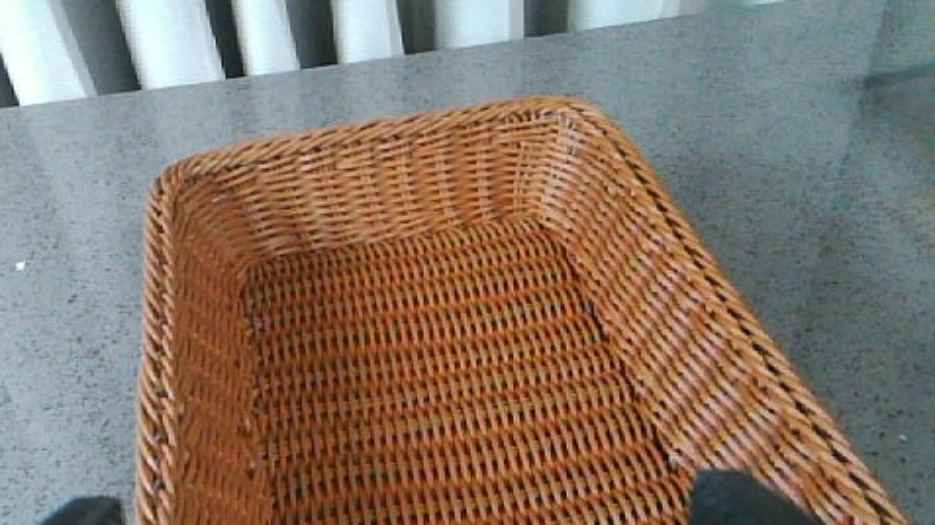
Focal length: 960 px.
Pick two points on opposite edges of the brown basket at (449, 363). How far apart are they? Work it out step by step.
True span ≈ 24.0 cm
Edge pixels: (141, 503), (783, 358)
Span in pixels = sqrt((783 - 141)^2 + (503 - 358)^2) = 658 px
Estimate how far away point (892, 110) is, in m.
0.629
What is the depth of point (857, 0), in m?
0.754
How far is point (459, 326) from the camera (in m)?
0.469
